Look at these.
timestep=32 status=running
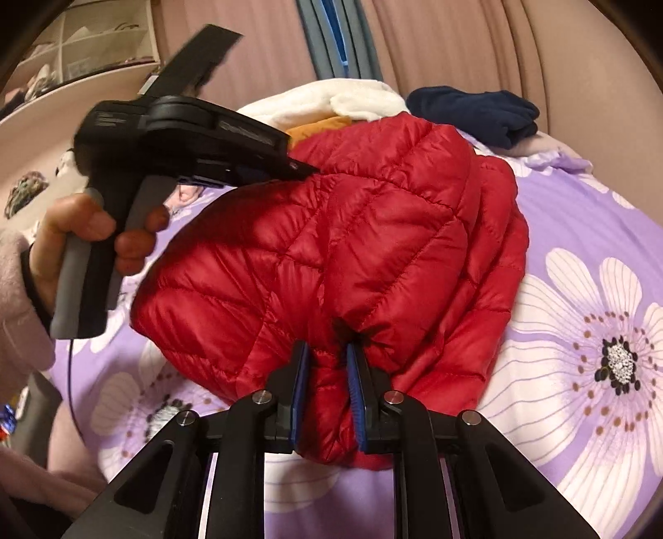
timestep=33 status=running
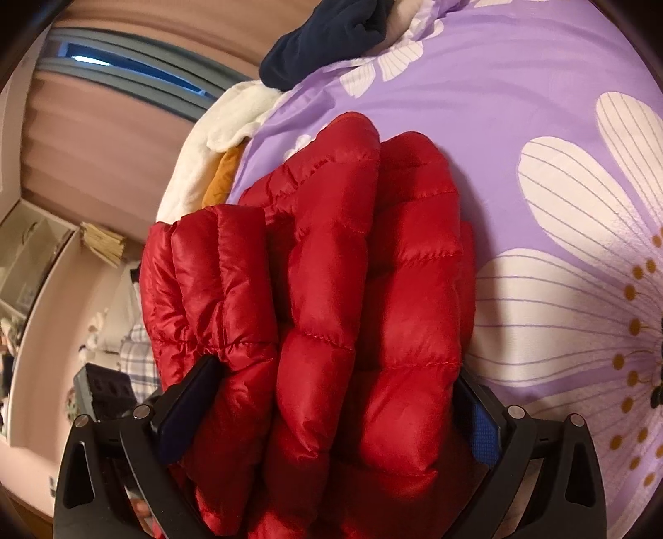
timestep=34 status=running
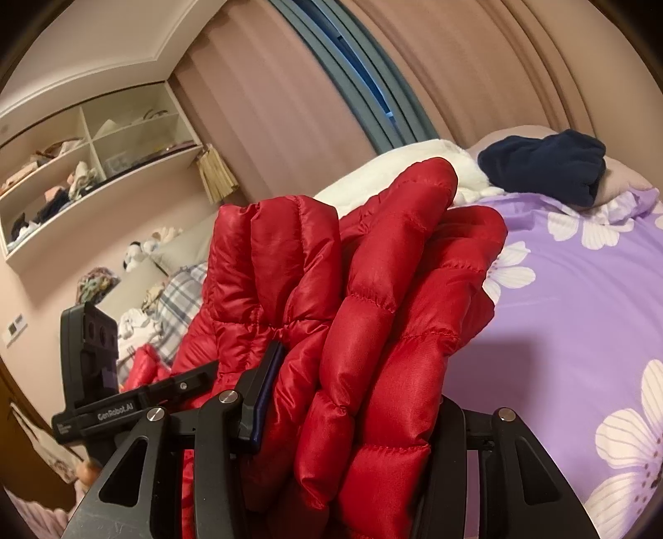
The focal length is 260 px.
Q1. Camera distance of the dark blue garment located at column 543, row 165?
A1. The range from the camera to the dark blue garment located at column 543, row 165 is 269 millimetres.

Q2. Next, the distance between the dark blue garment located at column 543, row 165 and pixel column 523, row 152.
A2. Straight-line distance, the dark blue garment located at column 543, row 165 to pixel column 523, row 152: 45 millimetres.

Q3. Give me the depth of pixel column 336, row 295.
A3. Along the camera's viewing axis, pixel column 336, row 295 is 96 millimetres out.

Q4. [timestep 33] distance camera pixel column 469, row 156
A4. The distance between the lens and pixel column 469, row 156 is 121 millimetres.

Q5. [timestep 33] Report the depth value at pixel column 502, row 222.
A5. Pixel column 502, row 222 has a depth from the camera of 99 millimetres.

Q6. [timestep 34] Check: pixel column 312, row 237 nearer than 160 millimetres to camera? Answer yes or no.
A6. yes

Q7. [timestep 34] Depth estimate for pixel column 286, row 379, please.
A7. Pixel column 286, row 379 lies at roughly 82 millimetres from the camera.

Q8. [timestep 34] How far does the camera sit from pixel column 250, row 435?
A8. Looking through the camera, pixel column 250, row 435 is about 63 millimetres away.

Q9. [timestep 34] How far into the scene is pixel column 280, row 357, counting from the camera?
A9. The depth at pixel column 280, row 357 is 96 millimetres.

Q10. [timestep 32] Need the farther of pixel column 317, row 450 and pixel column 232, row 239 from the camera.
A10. Depth comparison of pixel column 317, row 450 and pixel column 232, row 239: the farther is pixel column 232, row 239.

